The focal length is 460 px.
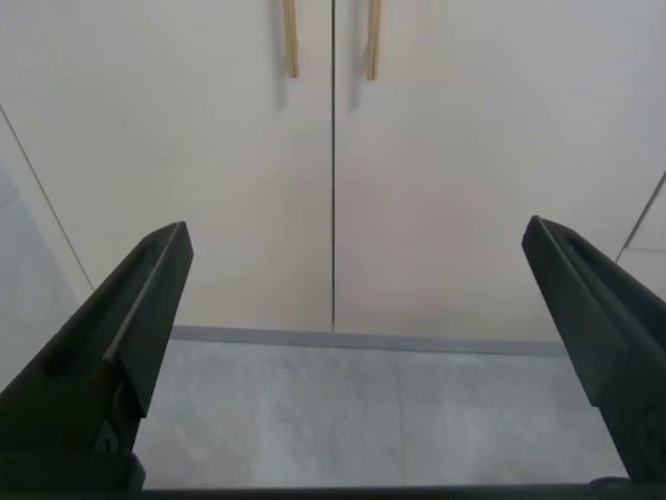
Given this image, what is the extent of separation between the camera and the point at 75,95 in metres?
0.500

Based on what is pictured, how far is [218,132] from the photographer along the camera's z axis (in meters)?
0.521

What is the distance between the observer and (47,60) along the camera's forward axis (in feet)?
1.559

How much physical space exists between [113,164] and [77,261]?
0.212 m

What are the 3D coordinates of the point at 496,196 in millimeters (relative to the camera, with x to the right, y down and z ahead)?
(200, -66, 559)

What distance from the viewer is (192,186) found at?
0.574 metres

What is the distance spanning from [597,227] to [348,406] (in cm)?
47.9

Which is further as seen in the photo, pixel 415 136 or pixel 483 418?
pixel 483 418

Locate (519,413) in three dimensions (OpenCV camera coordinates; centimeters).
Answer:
(31.7, 27.8, 76.1)

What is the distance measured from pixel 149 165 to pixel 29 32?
0.588 ft

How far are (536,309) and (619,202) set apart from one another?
20.7cm

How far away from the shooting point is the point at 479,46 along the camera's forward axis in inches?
17.41

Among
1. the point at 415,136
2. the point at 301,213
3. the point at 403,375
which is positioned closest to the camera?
the point at 415,136

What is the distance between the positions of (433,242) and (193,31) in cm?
38.5

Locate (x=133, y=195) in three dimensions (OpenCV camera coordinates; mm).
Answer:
(-266, -73, 589)

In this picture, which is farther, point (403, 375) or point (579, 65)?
point (403, 375)

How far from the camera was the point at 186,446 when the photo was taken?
726mm

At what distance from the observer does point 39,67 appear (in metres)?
0.482

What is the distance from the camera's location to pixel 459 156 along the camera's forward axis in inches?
20.61

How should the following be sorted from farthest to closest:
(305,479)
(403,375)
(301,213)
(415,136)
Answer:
(403,375), (305,479), (301,213), (415,136)

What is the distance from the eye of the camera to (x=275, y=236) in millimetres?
624

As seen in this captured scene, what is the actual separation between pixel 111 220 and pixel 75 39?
24.4 centimetres
